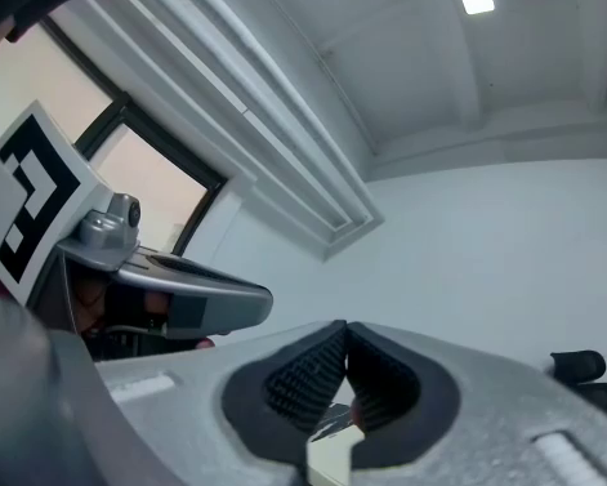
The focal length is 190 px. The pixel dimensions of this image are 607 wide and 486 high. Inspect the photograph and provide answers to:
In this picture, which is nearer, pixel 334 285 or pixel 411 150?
pixel 334 285

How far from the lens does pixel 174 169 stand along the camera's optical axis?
127.0cm

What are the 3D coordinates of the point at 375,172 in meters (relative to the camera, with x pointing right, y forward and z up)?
(0.867, 2.176, 0.873)

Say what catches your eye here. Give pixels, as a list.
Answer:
- pale slab (327,456)

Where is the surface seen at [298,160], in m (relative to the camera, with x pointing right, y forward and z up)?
(-0.050, 1.340, 0.590)

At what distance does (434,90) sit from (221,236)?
2477mm

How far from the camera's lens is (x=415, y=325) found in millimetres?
1066

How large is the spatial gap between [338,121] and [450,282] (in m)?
1.942

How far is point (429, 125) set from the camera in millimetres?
1821

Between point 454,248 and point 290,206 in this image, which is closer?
point 454,248

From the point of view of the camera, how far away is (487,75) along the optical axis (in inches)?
39.30

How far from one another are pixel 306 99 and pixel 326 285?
1.762m

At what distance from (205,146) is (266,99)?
502 millimetres

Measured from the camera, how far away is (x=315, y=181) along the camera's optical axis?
1.524m

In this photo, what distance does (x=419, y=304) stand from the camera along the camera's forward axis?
3.633ft

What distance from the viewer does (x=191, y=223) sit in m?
1.332

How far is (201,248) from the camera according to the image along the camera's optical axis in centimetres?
115.0

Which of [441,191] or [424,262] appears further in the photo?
[441,191]
